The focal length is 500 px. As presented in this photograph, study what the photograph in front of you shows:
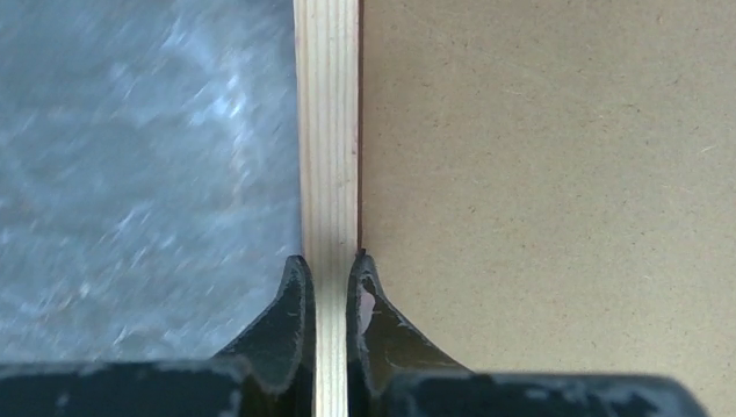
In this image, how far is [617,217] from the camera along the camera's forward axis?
162mm

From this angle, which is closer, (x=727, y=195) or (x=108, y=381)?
(x=108, y=381)

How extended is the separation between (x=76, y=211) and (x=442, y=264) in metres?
0.119

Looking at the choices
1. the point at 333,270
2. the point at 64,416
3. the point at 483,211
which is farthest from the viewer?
the point at 483,211

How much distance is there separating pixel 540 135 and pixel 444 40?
0.133ft

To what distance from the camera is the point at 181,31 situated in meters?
0.134

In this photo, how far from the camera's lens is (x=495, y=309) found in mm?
173

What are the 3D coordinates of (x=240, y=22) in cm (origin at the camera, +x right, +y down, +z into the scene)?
(-3.5, -5.1, 13.4)

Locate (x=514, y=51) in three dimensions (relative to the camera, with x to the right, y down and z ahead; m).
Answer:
(0.041, -0.044, 0.141)

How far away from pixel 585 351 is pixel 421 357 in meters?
0.126

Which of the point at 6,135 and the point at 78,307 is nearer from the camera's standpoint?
the point at 6,135

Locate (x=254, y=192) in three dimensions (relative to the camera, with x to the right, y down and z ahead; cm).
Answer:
(-3.5, -0.5, 15.3)

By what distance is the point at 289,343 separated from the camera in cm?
8.4

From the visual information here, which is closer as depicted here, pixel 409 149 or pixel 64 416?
pixel 64 416

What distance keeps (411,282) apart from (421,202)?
29 mm

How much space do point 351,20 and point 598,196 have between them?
9.4cm

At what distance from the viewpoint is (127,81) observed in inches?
5.47

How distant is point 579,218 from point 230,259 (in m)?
0.112

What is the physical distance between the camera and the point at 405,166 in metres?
0.153

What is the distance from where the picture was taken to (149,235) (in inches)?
6.20

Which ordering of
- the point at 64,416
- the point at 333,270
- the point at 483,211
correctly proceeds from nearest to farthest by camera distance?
1. the point at 64,416
2. the point at 333,270
3. the point at 483,211

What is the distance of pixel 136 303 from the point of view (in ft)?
0.548

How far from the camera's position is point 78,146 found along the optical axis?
0.145 meters
